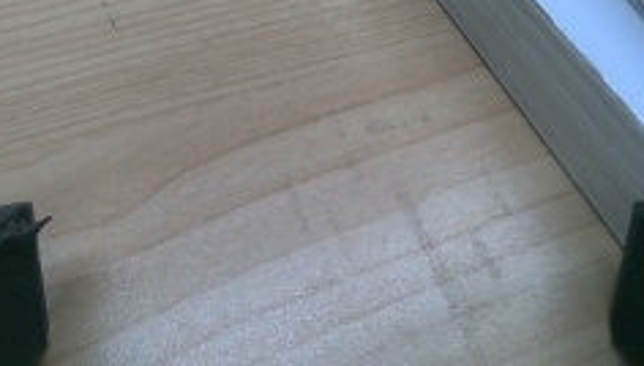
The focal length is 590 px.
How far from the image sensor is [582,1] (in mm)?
106

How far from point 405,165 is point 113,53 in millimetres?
64

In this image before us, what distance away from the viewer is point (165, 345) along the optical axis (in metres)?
0.094

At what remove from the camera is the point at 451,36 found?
127 mm

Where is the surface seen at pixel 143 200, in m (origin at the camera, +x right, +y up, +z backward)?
(-0.033, -0.003, -0.105)

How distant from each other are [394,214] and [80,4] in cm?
8.1

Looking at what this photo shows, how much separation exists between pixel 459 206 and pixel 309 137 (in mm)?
30

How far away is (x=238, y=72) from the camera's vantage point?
4.71 inches

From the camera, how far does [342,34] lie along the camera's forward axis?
0.126 metres

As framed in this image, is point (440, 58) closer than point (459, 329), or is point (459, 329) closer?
point (459, 329)

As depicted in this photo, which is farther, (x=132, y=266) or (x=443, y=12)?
(x=443, y=12)

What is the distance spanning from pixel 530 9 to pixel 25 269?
0.092 meters

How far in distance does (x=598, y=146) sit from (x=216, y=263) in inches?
2.66

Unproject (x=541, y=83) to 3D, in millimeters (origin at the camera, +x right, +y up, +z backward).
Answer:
(39, 18, -111)

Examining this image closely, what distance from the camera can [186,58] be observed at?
4.74 inches

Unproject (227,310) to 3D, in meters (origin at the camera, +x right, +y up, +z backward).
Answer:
(-0.016, -0.021, -0.098)

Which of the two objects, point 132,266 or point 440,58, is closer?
point 132,266

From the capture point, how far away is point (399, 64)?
0.123 m

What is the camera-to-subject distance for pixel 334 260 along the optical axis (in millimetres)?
103

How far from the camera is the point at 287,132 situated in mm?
114

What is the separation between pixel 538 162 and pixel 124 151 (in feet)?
0.256
